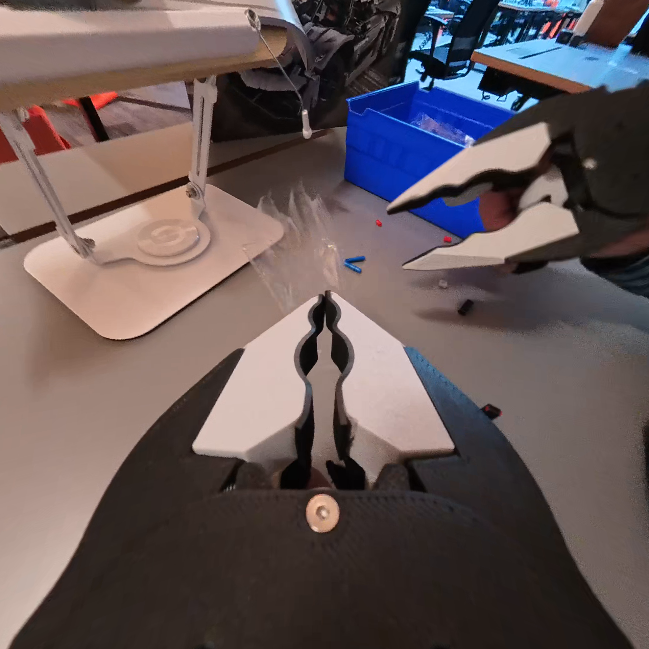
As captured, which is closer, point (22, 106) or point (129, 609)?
point (129, 609)

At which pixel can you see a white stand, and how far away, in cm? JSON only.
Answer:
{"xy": [140, 281], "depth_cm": 26.8}

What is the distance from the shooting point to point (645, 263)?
21.0 cm

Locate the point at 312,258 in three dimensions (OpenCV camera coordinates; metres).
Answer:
(-0.006, -0.034, 0.141)

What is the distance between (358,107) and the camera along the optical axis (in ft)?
1.250

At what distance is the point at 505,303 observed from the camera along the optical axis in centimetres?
31.5

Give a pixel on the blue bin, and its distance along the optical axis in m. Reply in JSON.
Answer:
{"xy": [368, 161], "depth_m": 0.391}

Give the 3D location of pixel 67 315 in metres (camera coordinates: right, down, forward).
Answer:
(-0.226, -0.008, 0.240)

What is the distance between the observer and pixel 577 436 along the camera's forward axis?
0.229 meters

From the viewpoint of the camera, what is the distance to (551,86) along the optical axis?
1104mm

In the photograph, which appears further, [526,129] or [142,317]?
[142,317]

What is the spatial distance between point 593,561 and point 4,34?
1.396 feet

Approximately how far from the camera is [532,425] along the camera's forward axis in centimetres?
23.0

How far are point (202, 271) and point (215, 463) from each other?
26.0cm

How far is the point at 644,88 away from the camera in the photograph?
15.1 centimetres

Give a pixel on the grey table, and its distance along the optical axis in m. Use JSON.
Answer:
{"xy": [526, 404], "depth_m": 0.241}

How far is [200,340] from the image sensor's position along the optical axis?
0.241 m

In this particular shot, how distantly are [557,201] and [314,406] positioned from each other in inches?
8.75

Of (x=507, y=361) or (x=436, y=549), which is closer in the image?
(x=436, y=549)

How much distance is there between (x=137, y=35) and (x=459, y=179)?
0.208 m

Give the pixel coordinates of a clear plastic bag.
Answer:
(298, 245)
